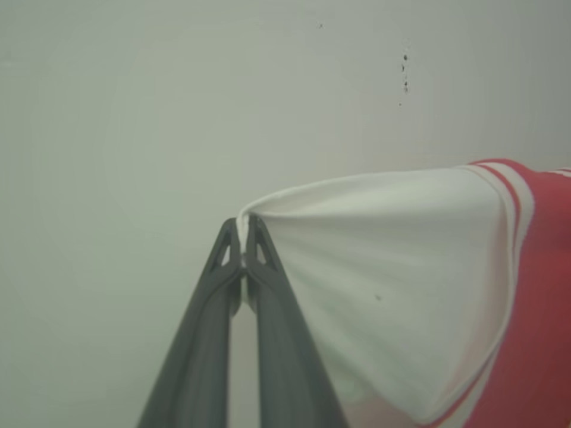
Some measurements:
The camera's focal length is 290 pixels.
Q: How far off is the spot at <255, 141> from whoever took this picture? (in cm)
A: 39.8 centimetres.
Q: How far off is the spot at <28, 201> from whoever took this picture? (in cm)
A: 30.2 centimetres.
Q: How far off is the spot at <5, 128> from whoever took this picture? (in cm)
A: 28.0 centimetres.
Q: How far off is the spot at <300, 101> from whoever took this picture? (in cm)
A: 41.1 centimetres.
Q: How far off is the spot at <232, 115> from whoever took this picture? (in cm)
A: 37.6 centimetres.
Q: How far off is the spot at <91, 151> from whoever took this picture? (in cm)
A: 31.9 centimetres.
